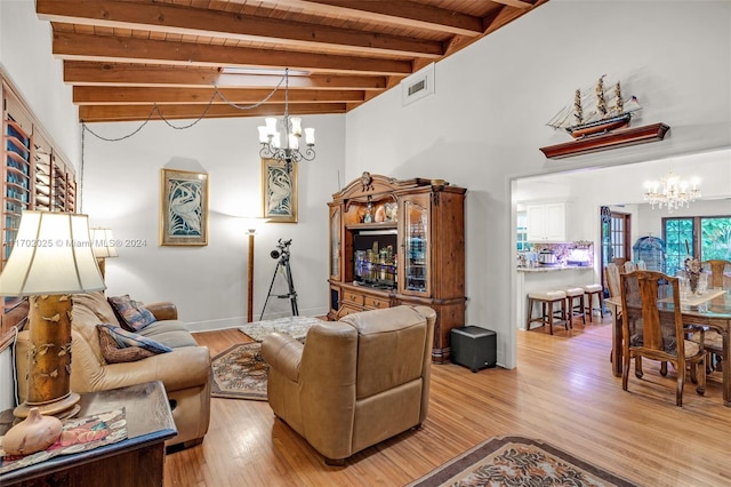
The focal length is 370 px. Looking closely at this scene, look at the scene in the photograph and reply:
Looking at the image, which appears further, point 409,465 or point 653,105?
point 653,105

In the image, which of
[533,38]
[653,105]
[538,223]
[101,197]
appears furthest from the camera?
[538,223]

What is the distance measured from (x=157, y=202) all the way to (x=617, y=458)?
5.86 m

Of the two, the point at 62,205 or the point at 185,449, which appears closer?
the point at 185,449

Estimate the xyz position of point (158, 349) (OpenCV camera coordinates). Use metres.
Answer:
(-1.38, 0.70, 2.47)

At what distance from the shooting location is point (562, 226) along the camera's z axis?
23.5 feet

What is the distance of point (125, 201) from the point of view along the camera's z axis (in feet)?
17.0

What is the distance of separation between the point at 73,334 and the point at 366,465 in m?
1.88

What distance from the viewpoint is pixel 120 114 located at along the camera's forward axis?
499 cm

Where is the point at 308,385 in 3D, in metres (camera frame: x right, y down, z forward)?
(-0.36, 0.90, 2.36)

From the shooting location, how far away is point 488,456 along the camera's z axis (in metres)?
2.40

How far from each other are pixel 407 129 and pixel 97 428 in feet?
16.5

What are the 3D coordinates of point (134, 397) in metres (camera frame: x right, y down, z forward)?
(-1.10, 0.73, 1.77)

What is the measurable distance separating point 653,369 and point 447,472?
3.16m

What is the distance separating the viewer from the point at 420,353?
2.63m

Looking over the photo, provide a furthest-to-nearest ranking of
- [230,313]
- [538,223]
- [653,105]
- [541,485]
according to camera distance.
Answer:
[538,223], [230,313], [653,105], [541,485]

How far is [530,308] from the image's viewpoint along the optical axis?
19.0 feet

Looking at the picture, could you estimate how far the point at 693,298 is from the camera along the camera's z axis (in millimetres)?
3822

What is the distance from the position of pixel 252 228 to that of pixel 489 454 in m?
4.76

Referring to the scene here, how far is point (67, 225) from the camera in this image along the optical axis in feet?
4.85

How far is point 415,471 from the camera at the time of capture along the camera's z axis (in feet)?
7.41

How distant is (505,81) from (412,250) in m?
2.16

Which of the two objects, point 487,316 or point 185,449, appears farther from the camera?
point 487,316
